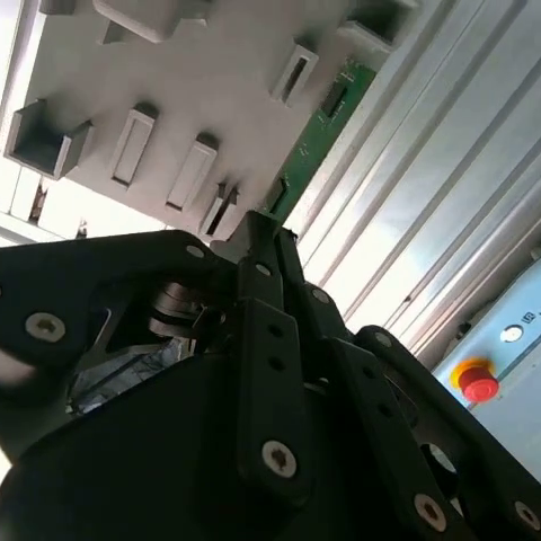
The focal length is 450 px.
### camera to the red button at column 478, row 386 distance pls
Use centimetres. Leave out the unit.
36

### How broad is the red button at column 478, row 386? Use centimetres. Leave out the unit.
3

